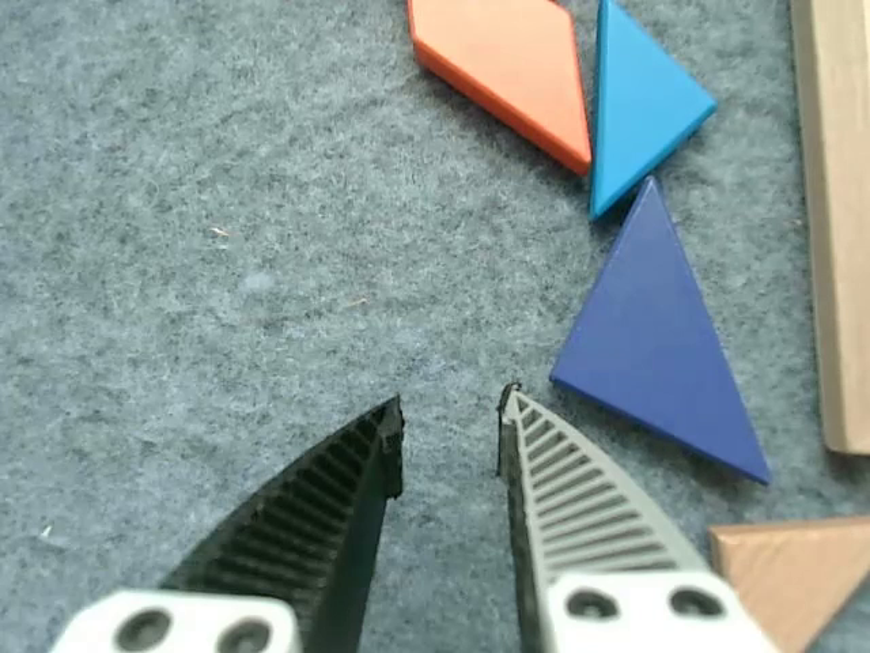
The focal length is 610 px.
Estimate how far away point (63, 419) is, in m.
0.150
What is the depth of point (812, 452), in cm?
12.8
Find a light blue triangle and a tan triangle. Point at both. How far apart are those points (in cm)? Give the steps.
Light blue triangle: at (654, 105), depth ≈ 12.8 cm
Tan triangle: at (793, 572), depth ≈ 11.7 cm
Gap across the image ≈ 9.5 cm
Depth gap = 12.8 - 11.7 = 1.1 cm
Distance = √(gap across the image² + depth gap²) = √(9.5² + 1.1²) = 9.6 cm
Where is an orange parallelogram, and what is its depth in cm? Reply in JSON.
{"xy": [506, 53], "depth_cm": 13.3}
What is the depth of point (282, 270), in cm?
14.6
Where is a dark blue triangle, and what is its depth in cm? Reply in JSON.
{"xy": [642, 353], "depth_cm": 12.4}
